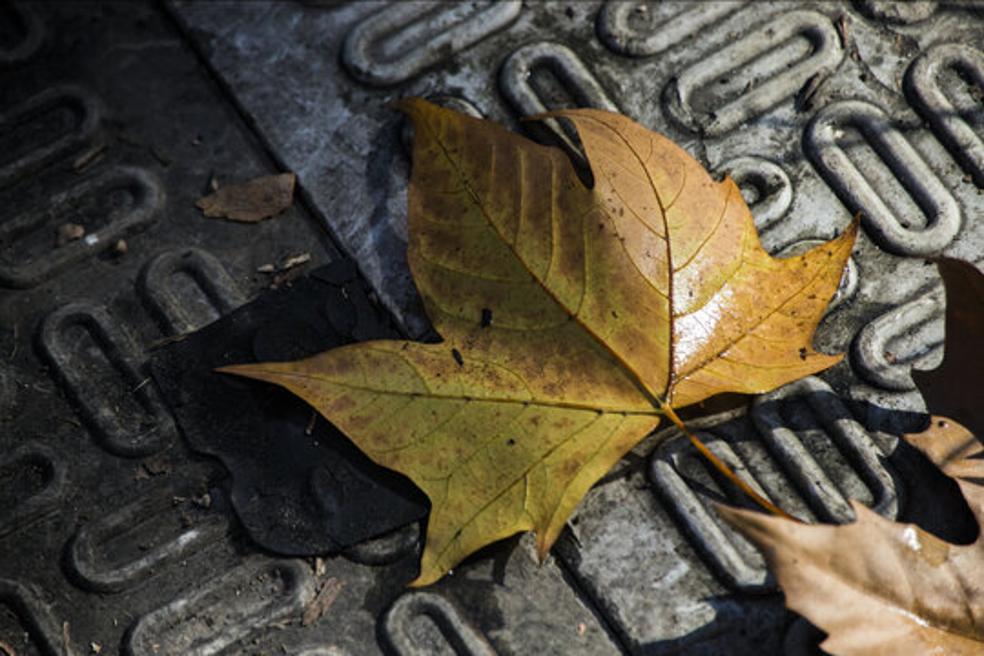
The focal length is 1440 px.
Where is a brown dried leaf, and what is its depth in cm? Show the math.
Position in the image: (250, 199)
Edge pixels: (199, 208), (292, 190)
Size in the image = √((292 − 199)² + (208 − 190)²) = 95 px
Physical size ≈ 2.5 cm
Depth = focal length × physical size ÷ size in the image = 1440 × 2.5 ÷ 95 = 37.9 cm
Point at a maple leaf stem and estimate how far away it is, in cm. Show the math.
Position in the image: (726, 469)
Edge pixels: (660, 403), (800, 522)
Size in the image = √((800 − 660)² + (522 − 403)²) = 184 px
Physical size ≈ 4.1 cm
Depth = focal length × physical size ÷ size in the image = 1440 × 4.1 ÷ 184 = 32.1 cm
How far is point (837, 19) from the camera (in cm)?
40.1
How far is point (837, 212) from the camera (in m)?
0.38
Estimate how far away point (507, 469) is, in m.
0.32
